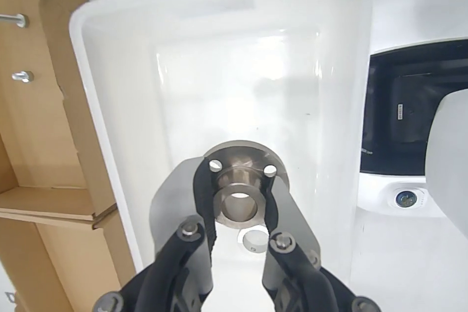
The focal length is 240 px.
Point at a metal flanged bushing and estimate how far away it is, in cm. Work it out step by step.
Pixel: (237, 177)
Endpoints: (242, 141), (256, 224)
Size in pixels = sqrt((256 - 242)**2 + (224 - 141)**2) = 84 px
Real size ~ 4.7 cm
Distance from the camera = focal length * real size / size in pixels = 240 * 4.7 / 84 = 13.4 cm
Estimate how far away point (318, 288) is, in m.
0.07
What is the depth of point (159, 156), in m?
0.29
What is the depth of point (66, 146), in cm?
31.1
